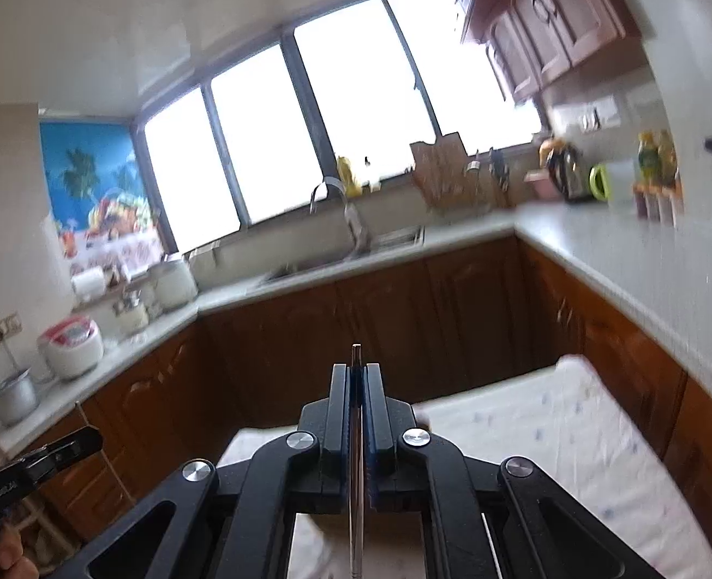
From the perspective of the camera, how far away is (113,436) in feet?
2.830

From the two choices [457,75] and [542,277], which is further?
[457,75]

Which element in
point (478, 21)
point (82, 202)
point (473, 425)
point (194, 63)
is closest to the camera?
point (473, 425)

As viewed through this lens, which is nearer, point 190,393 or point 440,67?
point 190,393

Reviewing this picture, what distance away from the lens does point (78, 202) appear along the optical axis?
1448 mm

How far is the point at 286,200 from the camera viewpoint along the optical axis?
199.2 centimetres

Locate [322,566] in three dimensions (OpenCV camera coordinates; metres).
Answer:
(-0.035, 0.303, 0.275)

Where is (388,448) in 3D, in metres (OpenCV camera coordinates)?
(0.007, 0.037, 0.071)

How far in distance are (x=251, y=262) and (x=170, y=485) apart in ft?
6.575

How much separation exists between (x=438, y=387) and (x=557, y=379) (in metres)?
0.975

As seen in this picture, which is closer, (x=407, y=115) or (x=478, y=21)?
(x=478, y=21)

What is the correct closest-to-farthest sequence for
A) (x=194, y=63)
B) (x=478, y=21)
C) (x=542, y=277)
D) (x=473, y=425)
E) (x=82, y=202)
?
(x=473, y=425)
(x=542, y=277)
(x=478, y=21)
(x=82, y=202)
(x=194, y=63)

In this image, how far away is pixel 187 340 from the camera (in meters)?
1.377

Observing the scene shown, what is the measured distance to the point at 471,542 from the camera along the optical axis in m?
0.043

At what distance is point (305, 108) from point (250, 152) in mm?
455

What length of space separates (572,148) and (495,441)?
120.3cm

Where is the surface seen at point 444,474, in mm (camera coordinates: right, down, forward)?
(19, 39, 62)

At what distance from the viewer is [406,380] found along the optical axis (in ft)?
4.556

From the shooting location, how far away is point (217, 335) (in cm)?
149.0

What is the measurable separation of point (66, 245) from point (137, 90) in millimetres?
1132

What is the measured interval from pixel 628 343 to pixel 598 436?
21.0cm

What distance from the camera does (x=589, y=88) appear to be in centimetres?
92.6

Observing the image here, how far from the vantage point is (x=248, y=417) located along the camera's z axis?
1.650 m
